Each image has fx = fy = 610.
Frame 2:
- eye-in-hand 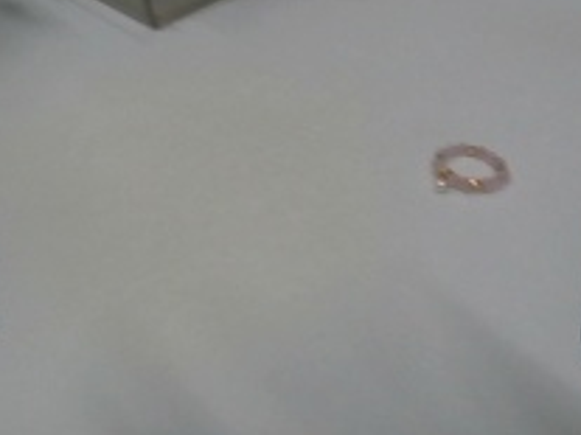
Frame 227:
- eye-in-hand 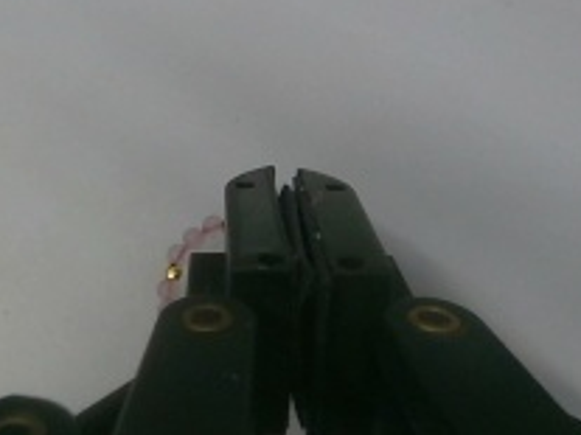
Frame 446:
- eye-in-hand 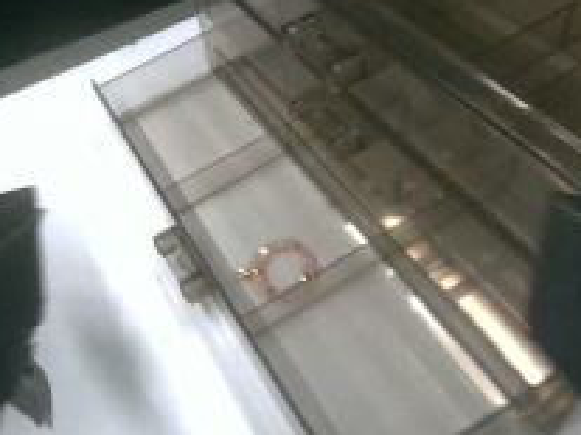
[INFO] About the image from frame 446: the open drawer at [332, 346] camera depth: 23.0 cm
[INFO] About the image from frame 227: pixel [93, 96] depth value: 14.8 cm
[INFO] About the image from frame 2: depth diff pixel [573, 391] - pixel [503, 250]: -3.8 cm
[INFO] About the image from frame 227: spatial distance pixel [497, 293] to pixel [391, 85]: 5.5 cm
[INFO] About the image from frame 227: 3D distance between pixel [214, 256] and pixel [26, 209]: 6.8 cm
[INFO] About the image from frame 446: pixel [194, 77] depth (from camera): 32.5 cm
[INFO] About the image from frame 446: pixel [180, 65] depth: 31.5 cm
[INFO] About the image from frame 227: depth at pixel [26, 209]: 13.5 cm
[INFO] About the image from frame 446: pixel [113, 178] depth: 29.1 cm
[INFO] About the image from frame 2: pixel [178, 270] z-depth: 20.6 cm
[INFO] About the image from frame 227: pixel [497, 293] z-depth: 13.2 cm
